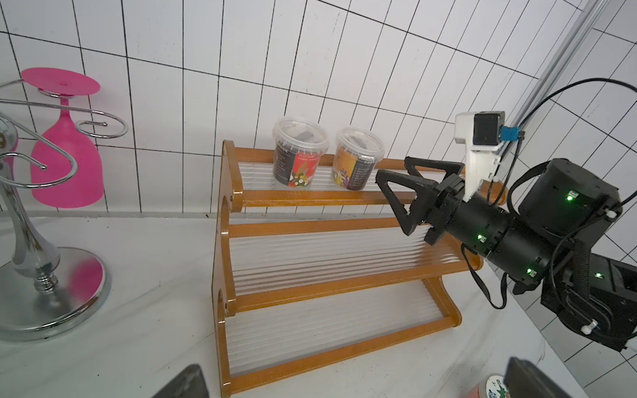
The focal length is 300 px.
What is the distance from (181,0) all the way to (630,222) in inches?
37.08

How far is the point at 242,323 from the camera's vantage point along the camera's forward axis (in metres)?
0.546

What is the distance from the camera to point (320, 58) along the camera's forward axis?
1.879 ft

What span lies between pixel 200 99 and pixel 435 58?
1.617 ft

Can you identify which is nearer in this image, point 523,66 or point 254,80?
point 254,80

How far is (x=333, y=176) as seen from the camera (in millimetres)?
422

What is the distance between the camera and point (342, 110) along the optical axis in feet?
2.169

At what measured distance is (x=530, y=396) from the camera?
0.242 feet

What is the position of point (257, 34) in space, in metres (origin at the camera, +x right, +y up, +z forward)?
(-0.096, 0.253, 0.514)

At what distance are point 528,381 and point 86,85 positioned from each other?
0.551 m

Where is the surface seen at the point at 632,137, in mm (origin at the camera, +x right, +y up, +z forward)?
(695, 129, 601)

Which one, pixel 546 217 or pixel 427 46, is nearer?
pixel 546 217

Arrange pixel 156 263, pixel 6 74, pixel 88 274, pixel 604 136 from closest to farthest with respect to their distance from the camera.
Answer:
pixel 6 74 < pixel 88 274 < pixel 156 263 < pixel 604 136

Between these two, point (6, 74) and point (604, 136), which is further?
point (604, 136)

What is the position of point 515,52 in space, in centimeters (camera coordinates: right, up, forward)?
(49.2, 34.2, 71.1)

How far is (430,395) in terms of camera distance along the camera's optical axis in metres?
0.531

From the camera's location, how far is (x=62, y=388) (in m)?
0.430

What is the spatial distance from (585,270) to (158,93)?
605 mm

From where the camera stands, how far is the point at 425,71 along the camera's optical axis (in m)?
0.671

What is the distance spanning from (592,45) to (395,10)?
0.542 metres

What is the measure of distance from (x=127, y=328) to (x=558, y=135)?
3.334 feet

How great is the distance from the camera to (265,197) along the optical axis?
363mm

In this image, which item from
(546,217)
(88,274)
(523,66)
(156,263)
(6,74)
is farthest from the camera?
(523,66)
